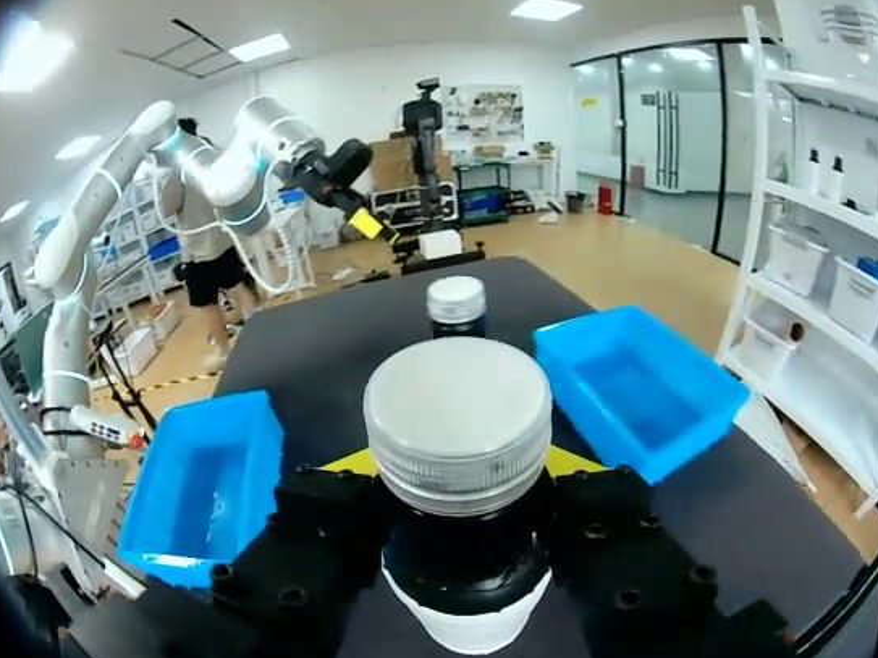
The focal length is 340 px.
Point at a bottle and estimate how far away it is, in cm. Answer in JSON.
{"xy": [456, 299], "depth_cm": 23.0}
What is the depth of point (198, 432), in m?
0.311
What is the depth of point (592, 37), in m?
3.262
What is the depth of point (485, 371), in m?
0.085
